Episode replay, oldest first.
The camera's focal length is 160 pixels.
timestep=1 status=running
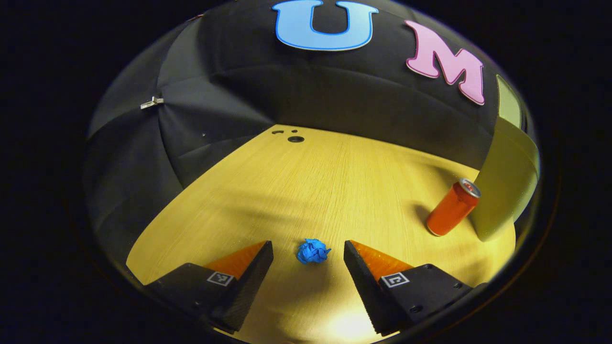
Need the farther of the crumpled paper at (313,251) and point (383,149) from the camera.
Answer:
Point (383,149)
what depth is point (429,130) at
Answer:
Roughly 0.387 meters
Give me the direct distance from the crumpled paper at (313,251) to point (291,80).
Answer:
Roughly 0.510 meters
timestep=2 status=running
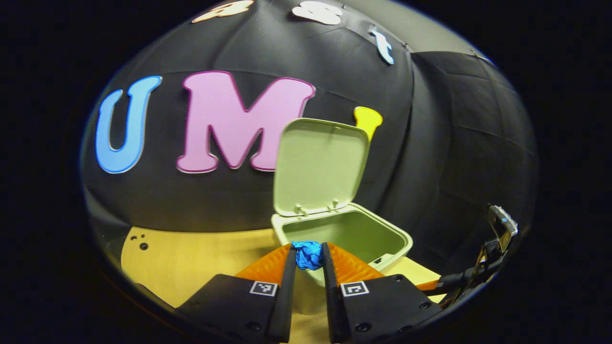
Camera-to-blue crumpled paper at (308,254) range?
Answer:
Roughly 0.117 meters
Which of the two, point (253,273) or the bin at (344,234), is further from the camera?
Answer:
The bin at (344,234)
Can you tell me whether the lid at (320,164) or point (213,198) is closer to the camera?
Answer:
The lid at (320,164)
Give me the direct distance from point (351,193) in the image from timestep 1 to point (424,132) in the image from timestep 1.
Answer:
Roughly 0.413 meters
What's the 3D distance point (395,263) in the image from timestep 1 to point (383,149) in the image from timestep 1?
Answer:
Roughly 0.458 meters
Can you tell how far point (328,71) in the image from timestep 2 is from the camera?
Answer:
Roughly 0.338 meters
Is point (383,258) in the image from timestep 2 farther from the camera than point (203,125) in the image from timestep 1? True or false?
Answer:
False
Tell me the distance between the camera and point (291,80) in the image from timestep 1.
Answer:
Roughly 0.400 meters
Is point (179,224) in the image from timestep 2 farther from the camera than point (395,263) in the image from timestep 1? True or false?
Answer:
True
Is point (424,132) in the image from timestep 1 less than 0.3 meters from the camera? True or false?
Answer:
False
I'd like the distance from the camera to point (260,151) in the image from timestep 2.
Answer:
Roughly 0.390 meters
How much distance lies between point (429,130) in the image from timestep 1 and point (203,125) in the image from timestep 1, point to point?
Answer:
Roughly 0.843 meters
